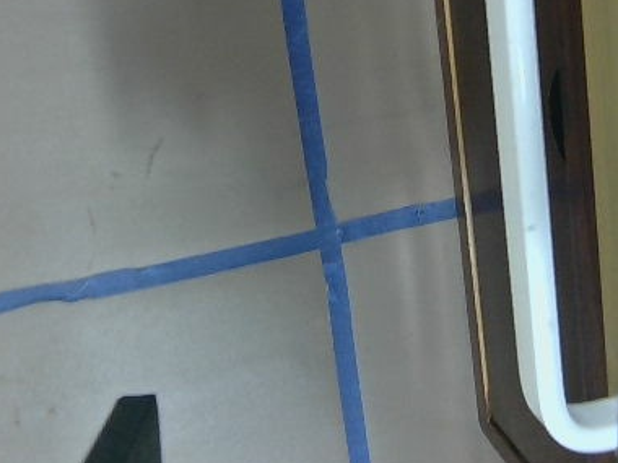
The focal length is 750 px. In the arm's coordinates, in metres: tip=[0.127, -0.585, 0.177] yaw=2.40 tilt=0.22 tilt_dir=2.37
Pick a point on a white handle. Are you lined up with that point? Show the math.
White handle: pixel (579, 426)
Where the gripper would land: (266, 219)
Gap right in the image: about 0.062 m
Gap up in the image: about -0.026 m
Image right, in the arm's axes = (cos(yaw), sin(yaw)) = (cos(2.40), sin(2.40)) = (-0.737, 0.675)
Image up, in the arm's axes = (-sin(yaw), cos(yaw)) = (-0.675, -0.737)
Move = gap right * image right + gap up * image up = 0.062 * (-0.737, 0.675) + (-0.026) * (-0.675, -0.737) = (-0.028, 0.061) m
Target = tip + move = (0.127, -0.585) + (-0.028, 0.061) = (0.099, -0.524) m
Distance to move = sqrt((-0.028)^2 + 0.061^2) = 0.067 m
Lined up (within 0.02 m)? 0.067 >= 0.02, so no
